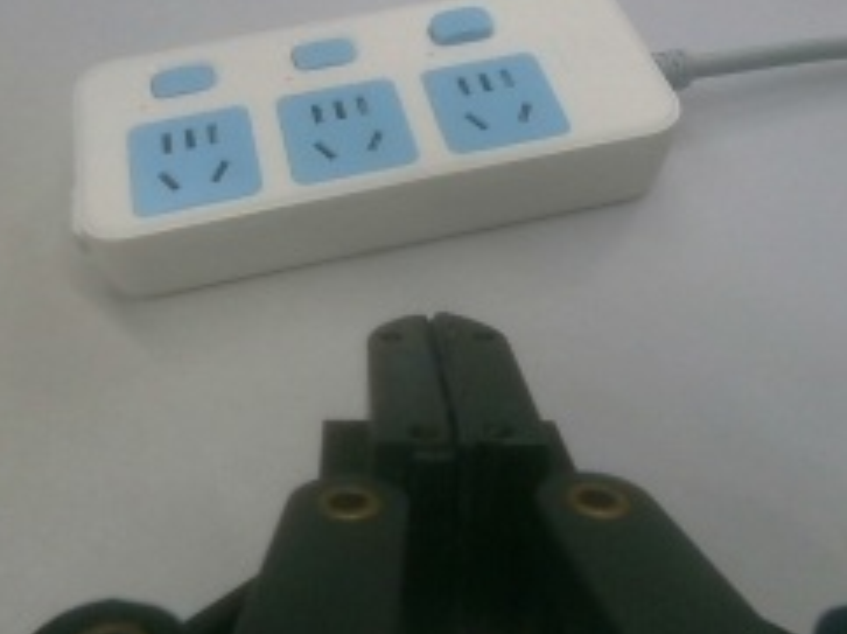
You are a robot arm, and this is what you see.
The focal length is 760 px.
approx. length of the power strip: 165 millimetres
